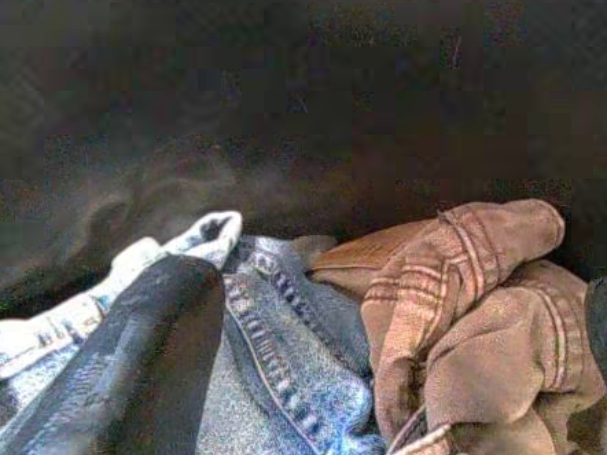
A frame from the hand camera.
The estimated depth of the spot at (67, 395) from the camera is 0.065 metres.
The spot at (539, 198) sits 0.182 metres from the camera.
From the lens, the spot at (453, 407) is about 0.154 metres away.
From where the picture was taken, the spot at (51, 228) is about 0.218 metres away.
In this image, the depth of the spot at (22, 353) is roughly 0.204 metres.
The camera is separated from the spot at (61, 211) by 0.211 metres.
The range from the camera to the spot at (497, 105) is 0.162 metres.
